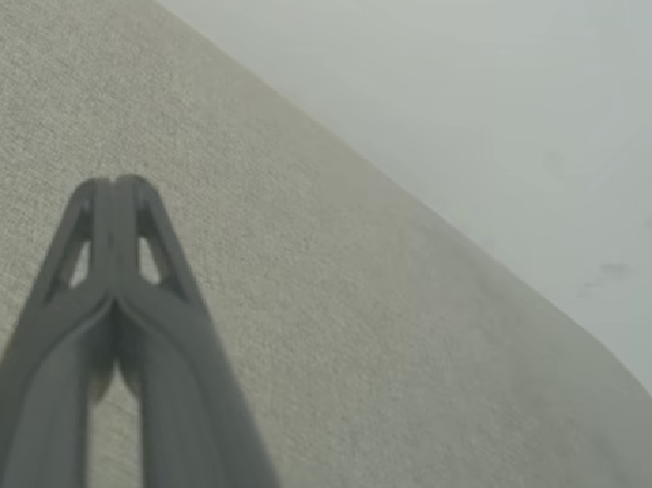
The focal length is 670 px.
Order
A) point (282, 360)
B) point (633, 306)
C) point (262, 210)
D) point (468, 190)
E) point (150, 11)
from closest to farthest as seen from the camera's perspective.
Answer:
point (282, 360), point (262, 210), point (150, 11), point (468, 190), point (633, 306)

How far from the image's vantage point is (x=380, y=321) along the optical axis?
1.237ft

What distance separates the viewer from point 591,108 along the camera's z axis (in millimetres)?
770

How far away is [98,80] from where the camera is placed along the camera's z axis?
1.000ft

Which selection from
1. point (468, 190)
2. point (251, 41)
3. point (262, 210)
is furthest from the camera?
point (468, 190)

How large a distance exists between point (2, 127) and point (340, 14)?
477mm

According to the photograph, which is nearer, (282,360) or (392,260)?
(282,360)

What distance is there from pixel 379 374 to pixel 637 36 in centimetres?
53.3

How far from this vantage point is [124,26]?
1.182 feet

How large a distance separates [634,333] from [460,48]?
20.69 inches

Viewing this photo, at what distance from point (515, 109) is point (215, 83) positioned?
0.440 metres

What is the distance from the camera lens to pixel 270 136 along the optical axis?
41.7 cm

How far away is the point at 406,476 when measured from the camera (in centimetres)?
31.8

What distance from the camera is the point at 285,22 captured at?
0.651m

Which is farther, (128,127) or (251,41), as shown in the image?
(251,41)

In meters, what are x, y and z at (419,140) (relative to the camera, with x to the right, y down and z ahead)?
(0.101, -0.115, 0.772)

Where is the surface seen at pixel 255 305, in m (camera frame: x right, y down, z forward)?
(-0.031, 0.027, 0.300)

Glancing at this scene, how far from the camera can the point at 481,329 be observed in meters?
0.480

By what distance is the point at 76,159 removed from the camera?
0.261 m

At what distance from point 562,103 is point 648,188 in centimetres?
16.9

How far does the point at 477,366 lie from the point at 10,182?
0.304 m

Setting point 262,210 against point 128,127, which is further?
point 262,210

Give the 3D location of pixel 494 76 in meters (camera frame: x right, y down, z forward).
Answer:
(0.170, -0.174, 0.729)
